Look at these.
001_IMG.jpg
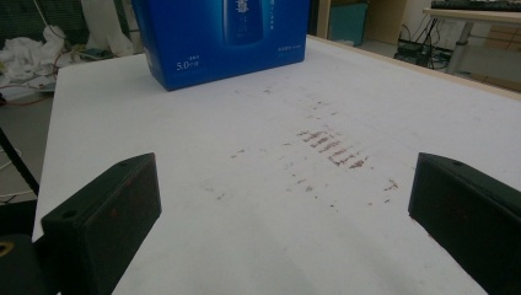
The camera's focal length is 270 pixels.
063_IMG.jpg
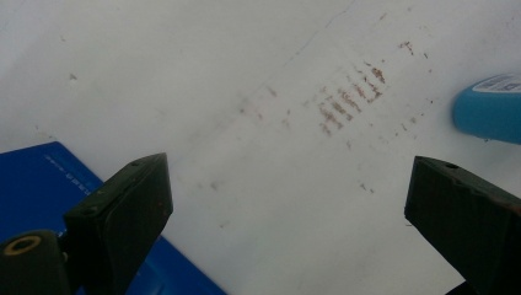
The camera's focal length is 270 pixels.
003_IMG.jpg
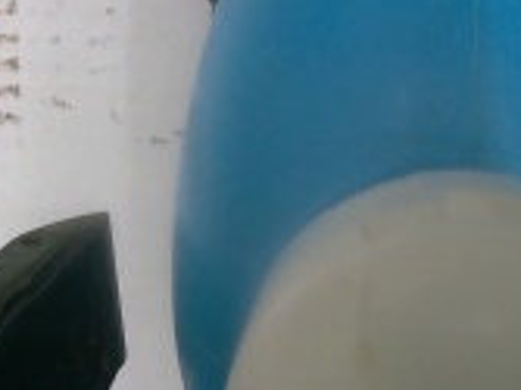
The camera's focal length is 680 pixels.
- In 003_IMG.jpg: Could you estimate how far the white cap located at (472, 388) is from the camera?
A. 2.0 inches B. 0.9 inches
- A.
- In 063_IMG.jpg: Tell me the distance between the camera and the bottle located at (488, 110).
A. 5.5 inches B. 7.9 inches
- B.
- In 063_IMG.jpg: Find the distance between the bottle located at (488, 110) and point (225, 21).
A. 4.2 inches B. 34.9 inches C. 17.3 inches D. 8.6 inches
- D.
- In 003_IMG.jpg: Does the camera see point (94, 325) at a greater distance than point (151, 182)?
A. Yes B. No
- B.
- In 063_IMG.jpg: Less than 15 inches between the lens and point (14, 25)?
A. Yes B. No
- A.
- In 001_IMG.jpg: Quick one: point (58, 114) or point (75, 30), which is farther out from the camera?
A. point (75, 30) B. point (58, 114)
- A.
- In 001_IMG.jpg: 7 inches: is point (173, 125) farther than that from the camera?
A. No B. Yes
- B.
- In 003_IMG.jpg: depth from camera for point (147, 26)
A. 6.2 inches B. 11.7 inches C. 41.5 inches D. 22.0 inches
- B.
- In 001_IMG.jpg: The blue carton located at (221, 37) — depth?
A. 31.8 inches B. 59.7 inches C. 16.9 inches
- C.
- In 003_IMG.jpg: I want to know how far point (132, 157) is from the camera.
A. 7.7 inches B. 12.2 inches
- B.
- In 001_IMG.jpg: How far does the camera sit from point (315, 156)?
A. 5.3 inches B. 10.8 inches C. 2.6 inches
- B.
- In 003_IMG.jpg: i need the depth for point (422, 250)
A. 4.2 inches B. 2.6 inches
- B.
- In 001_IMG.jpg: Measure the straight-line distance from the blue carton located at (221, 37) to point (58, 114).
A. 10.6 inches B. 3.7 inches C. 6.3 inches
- A.
